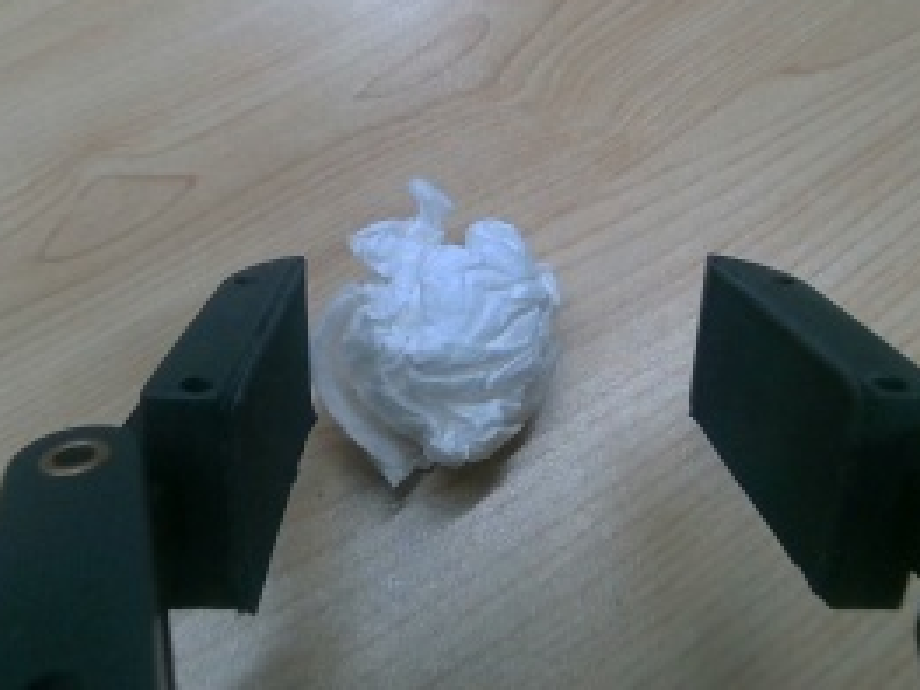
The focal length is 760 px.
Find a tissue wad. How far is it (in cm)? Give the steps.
Pixel: (442, 337)
Endpoints: (339, 425), (528, 249)
Apparent span = √((528 − 339)² + (425 − 249)²) = 258 px
True span ≈ 3.2 cm
Depth = focal length × true span / apparent span = 760 × 3.2 / 258 = 9.4 cm
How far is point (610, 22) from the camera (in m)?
0.173
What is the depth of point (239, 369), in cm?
7.3
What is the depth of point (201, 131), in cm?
15.6
